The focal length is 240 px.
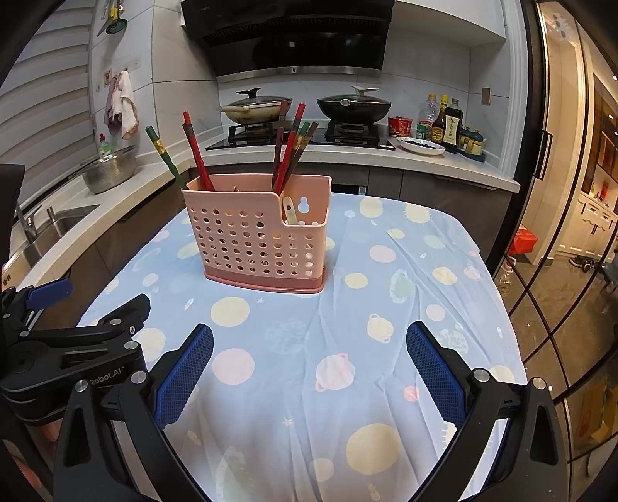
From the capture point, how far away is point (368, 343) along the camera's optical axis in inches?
10.31

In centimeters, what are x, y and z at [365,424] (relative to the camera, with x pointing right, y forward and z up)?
(5.3, 18.7, -15.9)

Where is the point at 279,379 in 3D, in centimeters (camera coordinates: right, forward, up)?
(-3.2, 22.7, -12.5)

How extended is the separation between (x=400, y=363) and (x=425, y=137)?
3.768ft

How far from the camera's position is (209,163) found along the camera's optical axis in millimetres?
786

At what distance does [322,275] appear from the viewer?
326mm

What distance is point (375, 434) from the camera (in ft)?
0.582

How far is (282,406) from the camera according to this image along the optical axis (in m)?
0.204

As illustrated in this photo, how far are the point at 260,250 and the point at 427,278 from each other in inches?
10.08

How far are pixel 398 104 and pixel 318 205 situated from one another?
3.792 feet

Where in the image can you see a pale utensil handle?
(289, 211)

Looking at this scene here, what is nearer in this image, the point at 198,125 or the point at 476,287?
the point at 476,287

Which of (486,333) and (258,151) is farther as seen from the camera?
(258,151)

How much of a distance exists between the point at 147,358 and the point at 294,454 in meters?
0.206

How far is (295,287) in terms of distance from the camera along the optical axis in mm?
325

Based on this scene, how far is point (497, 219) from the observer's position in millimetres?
771

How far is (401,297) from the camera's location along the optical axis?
31.7 cm

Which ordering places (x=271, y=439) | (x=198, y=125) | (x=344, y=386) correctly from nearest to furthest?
(x=271, y=439), (x=344, y=386), (x=198, y=125)
